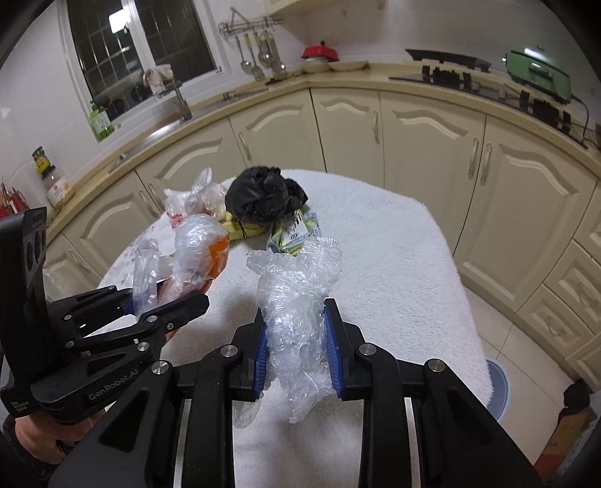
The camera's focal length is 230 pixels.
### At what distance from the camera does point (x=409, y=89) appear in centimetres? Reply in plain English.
The camera depth at point (x=409, y=89) is 50.9 cm.

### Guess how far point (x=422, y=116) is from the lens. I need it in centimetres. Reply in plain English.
From the lens, point (x=422, y=116) is about 54.4 cm away.

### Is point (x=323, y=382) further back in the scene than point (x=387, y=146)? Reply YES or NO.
NO.

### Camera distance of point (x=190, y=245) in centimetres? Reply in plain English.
Point (x=190, y=245) sits 13.4 cm from the camera.

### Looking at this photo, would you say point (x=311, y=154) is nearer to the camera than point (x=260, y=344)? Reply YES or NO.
NO.

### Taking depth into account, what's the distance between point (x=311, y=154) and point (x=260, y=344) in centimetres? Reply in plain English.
The actual distance between point (x=311, y=154) and point (x=260, y=344) is close to 107.2 cm.

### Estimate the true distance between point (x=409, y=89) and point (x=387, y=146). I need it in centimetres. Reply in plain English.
Point (x=409, y=89) and point (x=387, y=146) are 25.4 cm apart.

